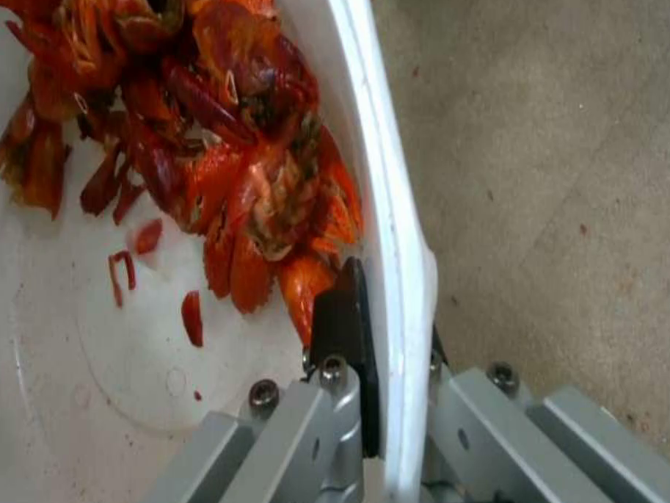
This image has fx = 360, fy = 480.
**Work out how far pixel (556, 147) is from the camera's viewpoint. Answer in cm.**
62.3 cm

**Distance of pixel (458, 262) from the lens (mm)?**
705 mm

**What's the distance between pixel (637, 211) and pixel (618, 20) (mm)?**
235 mm

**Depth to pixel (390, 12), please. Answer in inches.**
26.8 in

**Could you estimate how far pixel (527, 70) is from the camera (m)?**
0.623 m

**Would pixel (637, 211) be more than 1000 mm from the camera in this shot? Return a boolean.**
false

